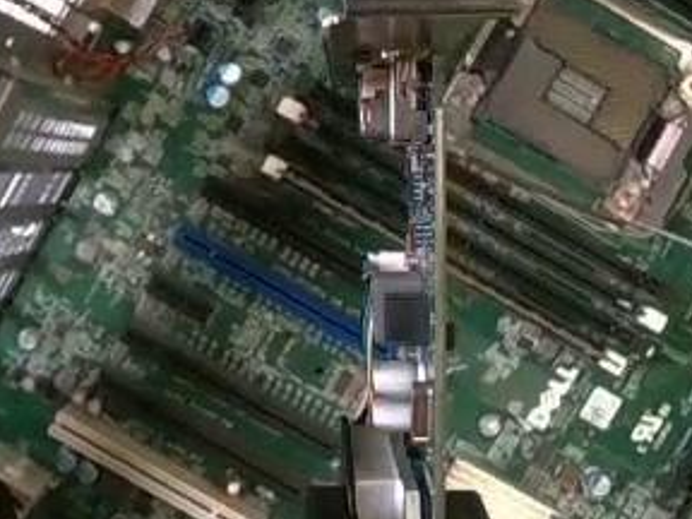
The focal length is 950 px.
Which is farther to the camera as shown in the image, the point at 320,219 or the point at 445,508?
the point at 320,219

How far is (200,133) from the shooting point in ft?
1.130

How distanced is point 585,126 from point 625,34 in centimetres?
3.6

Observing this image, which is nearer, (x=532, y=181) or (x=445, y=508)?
(x=445, y=508)

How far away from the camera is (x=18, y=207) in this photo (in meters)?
0.298

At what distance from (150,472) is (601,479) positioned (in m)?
0.165

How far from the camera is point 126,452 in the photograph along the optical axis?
13.44 inches

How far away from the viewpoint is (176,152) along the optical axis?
34.5cm

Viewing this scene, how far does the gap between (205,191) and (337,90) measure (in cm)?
6.0

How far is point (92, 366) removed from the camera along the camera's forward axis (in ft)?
1.154

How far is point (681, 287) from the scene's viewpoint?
350 mm

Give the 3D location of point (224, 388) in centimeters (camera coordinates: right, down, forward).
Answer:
(-4.4, 4.6, 34.4)

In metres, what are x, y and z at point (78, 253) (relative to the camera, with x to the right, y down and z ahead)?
(-0.099, -0.002, 0.347)

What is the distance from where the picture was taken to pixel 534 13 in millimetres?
340

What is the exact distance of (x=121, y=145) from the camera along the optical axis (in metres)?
0.345

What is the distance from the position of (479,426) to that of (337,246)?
0.279 ft
